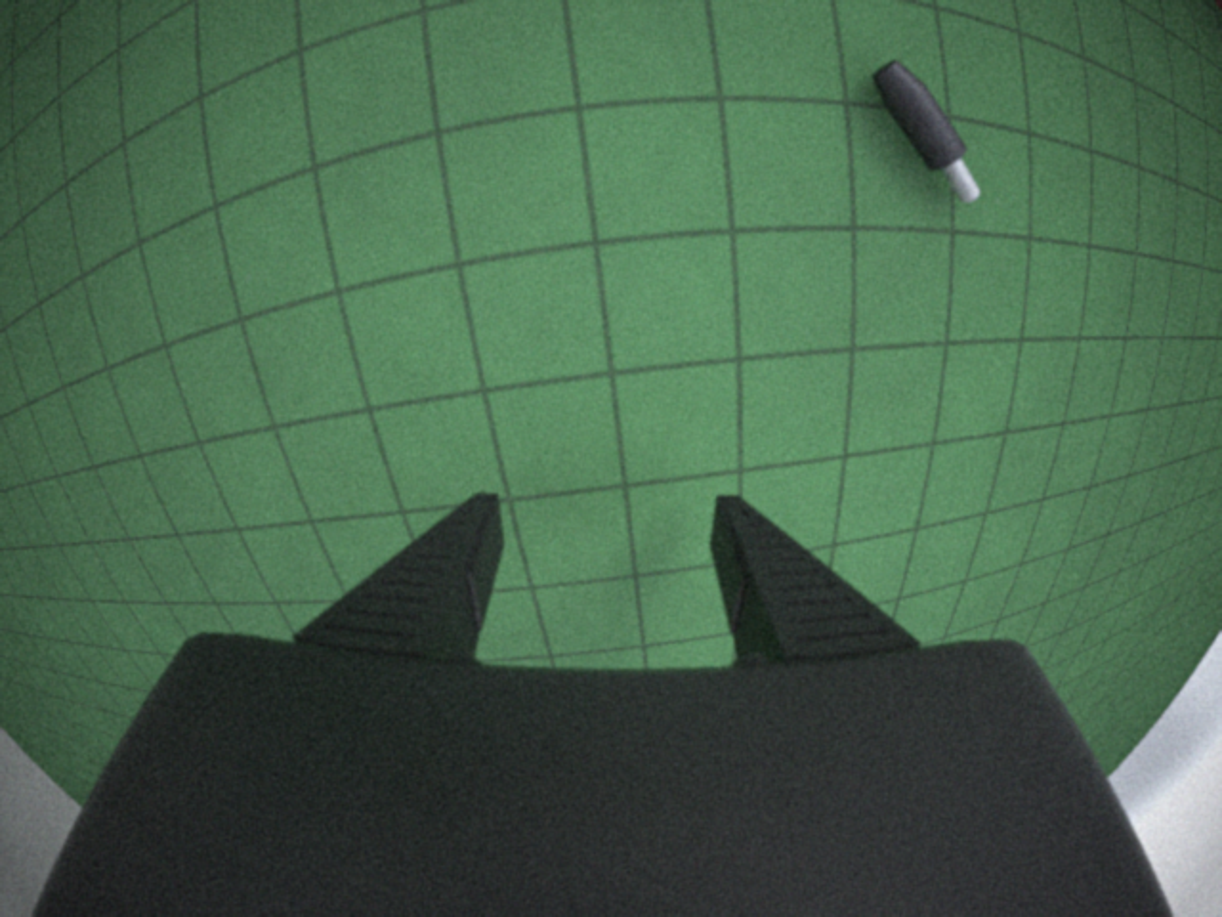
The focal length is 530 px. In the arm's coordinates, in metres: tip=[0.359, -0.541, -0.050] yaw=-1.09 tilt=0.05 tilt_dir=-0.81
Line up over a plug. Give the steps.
Plug: at (925, 127)
Spot straight below the gripper: (604, 493)
Error right in the image ≈ 0.063 m
Error up in the image ≈ 0.088 m
Image right, in the arm's axes = (cos(yaw), sin(yaw)) = (cos(-1.09), sin(-1.09)) = (0.462, -0.887)
Image up, in the arm's axes = (-sin(yaw), cos(yaw)) = (0.887, 0.462)
Move = error right × image right + error up × image up = 0.063 × (0.462, -0.887) + 0.088 × (0.887, 0.462) = (0.107, -0.015) m
Target = tip + move = (0.359, -0.541) + (0.107, -0.015) = (0.466, -0.556) m
Length of the move = √(0.107² + (-0.015)²) = 0.108 m
Lined up already (within 0.02 m)? 0.108 ≥ 0.02, so no
